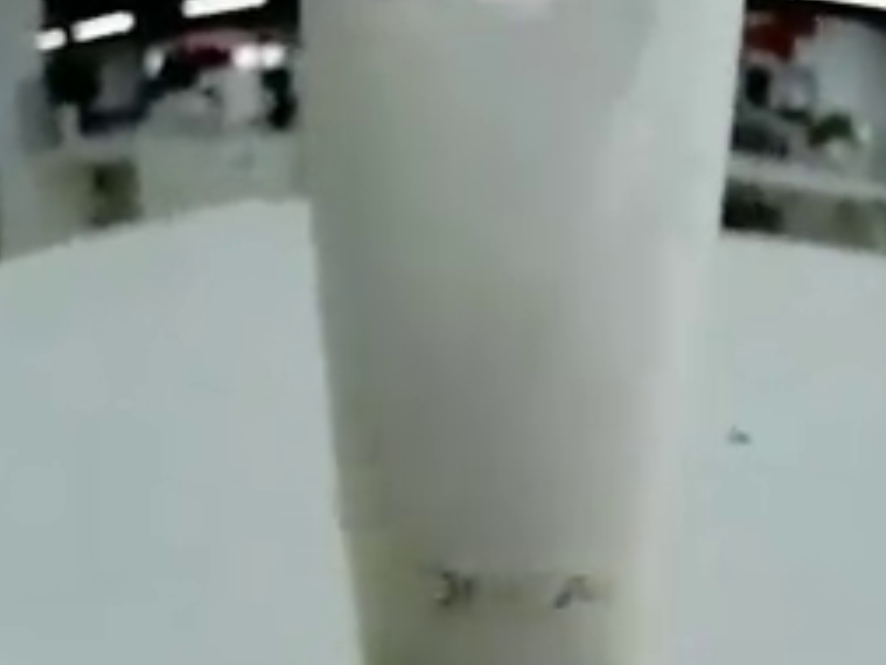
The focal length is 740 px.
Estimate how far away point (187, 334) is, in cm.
40.2
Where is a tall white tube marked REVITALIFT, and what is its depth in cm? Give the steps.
Pixel: (488, 533)
Edges: (313, 204), (719, 204)
Size in pixels = 719 - 313 = 406 px
True size ≈ 4.5 cm
Distance from the camera = focal length × true size / size in pixels = 740 × 4.5 / 406 = 8.2 cm
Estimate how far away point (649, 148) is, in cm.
7.2
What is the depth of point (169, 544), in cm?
20.4
